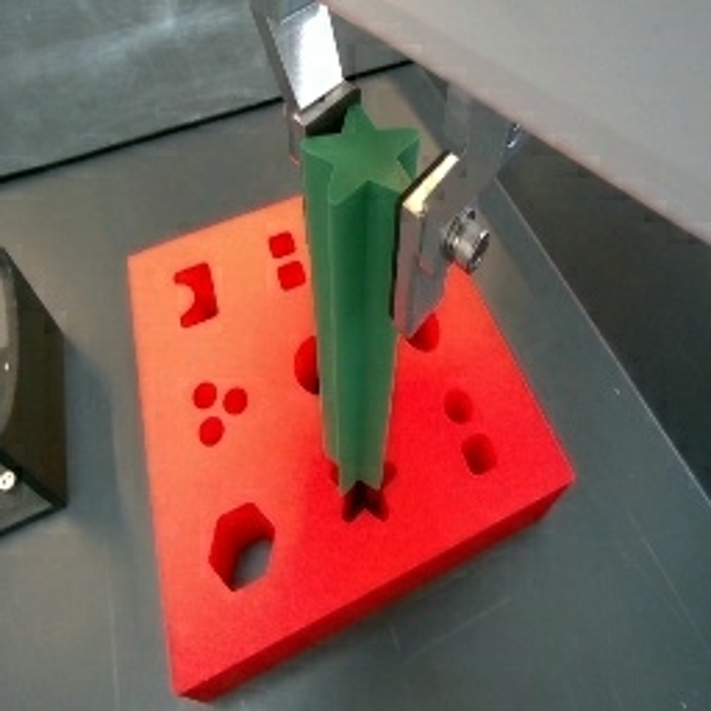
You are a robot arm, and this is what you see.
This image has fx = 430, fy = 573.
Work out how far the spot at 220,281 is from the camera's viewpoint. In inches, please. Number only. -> 12.2
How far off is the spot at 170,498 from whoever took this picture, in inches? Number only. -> 9.6
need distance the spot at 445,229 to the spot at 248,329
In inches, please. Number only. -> 8.1
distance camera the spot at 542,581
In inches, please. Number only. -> 10.7
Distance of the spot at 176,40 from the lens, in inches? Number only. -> 17.9
